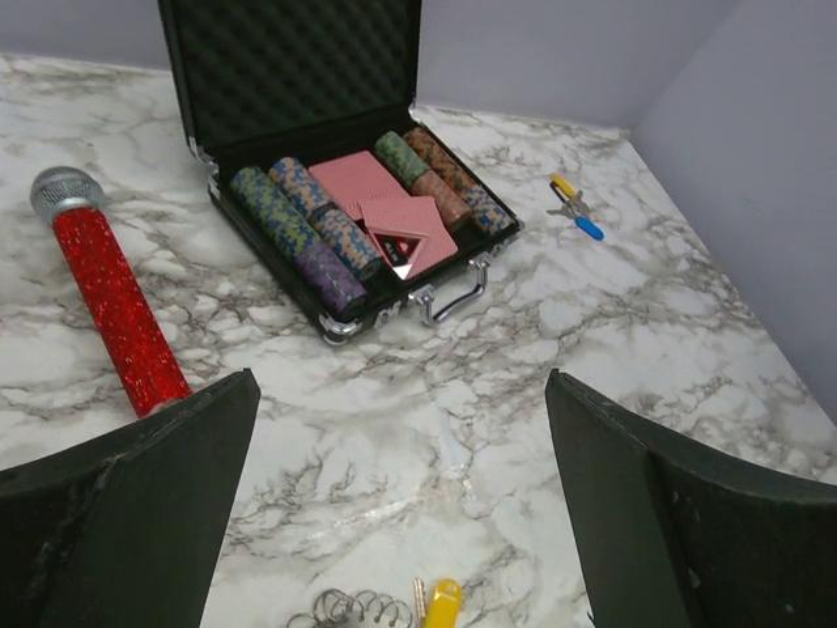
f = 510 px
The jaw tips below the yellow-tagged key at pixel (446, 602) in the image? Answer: no
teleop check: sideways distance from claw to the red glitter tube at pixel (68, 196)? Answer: 27.7 centimeters to the left
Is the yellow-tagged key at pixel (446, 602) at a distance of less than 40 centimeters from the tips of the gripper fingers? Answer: yes
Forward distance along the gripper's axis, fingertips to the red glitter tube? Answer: 25.5 centimeters
